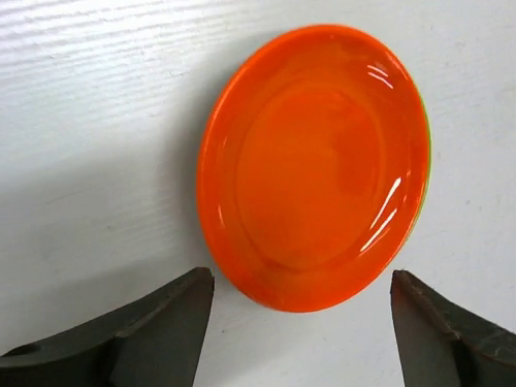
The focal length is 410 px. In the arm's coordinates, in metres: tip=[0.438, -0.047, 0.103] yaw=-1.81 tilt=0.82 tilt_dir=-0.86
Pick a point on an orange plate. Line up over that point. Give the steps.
Orange plate: at (314, 161)
Spot straight below the gripper: (233, 236)
Offset right in the picture: about 0.051 m
Offset up in the picture: about 0.035 m
Picture right, in the arm's axes = (cos(yaw), sin(yaw)) = (cos(-1.81), sin(-1.81)) = (-0.237, -0.972)
Picture up, in the arm's axes = (-sin(yaw), cos(yaw)) = (0.972, -0.237)
Move = offset right * picture right + offset up * picture up = 0.051 * (-0.237, -0.972) + 0.035 * (0.972, -0.237) = (0.022, -0.058) m
New position = tip + move = (0.438, -0.047) + (0.022, -0.058) = (0.460, -0.105) m
Distance to move = sqrt(0.022^2 + (-0.058)^2) = 0.062 m
Lined up before the move (within 0.02 m)? 0.062 >= 0.02, so no
